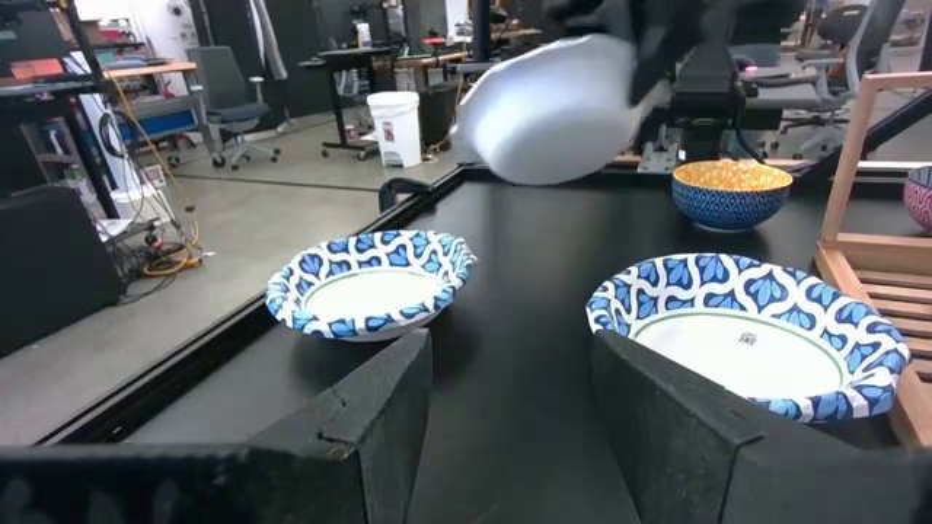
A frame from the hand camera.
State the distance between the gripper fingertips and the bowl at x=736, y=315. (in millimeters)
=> 316 mm
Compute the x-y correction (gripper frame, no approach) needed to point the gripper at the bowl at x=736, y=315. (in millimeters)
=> 193 mm to the right and 102 mm down
